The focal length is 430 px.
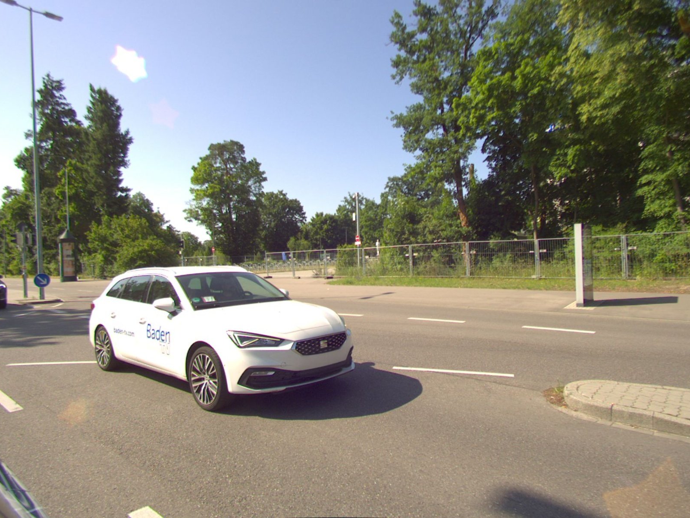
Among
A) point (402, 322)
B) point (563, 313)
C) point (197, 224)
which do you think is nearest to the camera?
point (402, 322)

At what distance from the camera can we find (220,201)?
68.8 m

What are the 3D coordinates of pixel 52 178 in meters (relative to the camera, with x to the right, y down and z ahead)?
(-43.62, -11.75, 63.76)

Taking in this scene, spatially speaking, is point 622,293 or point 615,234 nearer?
point 622,293

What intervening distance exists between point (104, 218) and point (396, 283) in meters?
48.6

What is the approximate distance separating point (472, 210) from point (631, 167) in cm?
869

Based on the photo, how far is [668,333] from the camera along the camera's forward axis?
27.9 feet

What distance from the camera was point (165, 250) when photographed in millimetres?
45405

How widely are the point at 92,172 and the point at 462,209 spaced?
48.9 meters

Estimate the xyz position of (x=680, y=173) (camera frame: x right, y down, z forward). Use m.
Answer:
(14.55, -3.60, 18.80)

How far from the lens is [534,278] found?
2074cm

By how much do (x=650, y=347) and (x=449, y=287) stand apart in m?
12.7

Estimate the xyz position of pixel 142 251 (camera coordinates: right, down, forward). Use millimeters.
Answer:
(-20625, -759, 43755)

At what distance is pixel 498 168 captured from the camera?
1040 inches

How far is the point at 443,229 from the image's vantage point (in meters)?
27.6

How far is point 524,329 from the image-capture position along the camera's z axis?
9398 mm

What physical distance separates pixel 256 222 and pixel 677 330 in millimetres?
68187

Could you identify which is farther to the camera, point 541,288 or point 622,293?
point 541,288

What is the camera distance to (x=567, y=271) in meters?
20.3

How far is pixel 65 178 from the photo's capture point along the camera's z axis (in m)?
57.7

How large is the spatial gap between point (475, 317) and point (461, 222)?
14898 millimetres

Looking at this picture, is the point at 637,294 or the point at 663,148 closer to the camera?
the point at 637,294

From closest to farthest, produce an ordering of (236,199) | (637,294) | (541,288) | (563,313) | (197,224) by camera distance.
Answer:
(563,313) → (637,294) → (541,288) → (236,199) → (197,224)
